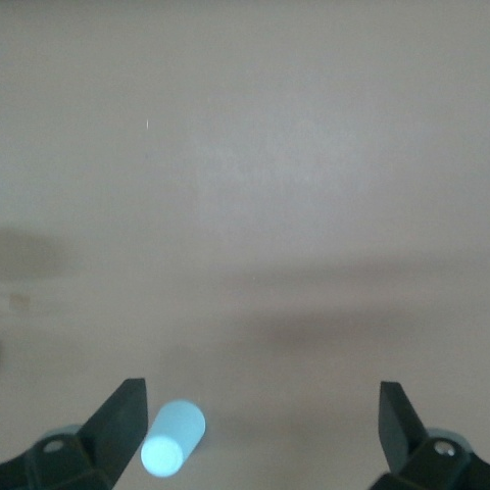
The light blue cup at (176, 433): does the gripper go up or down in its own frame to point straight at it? down
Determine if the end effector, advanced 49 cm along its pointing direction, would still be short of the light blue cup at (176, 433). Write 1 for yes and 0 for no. 0
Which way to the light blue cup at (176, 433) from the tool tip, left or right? left
